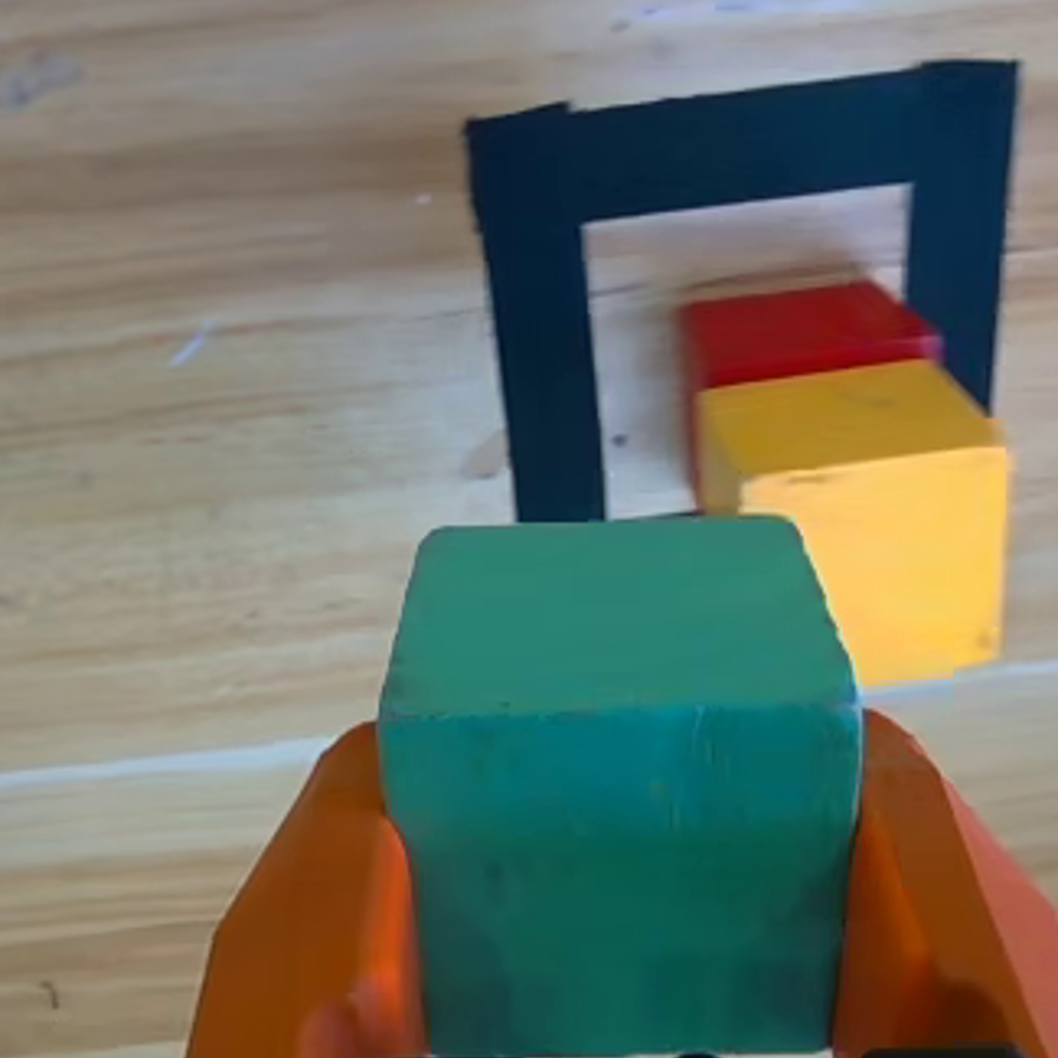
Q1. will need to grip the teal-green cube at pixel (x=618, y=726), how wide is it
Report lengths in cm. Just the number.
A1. 4.1

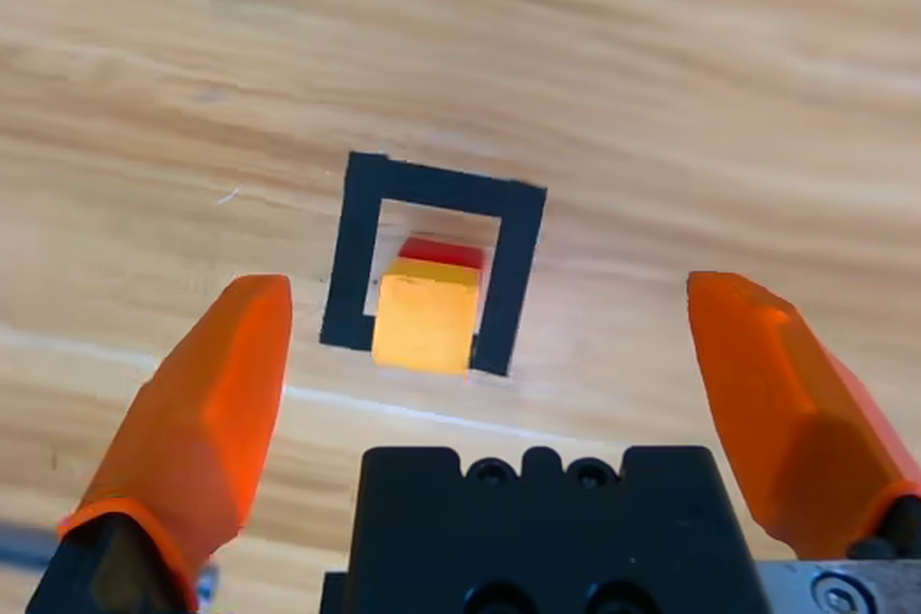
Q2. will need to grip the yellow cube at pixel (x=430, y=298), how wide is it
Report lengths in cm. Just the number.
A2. 4.1

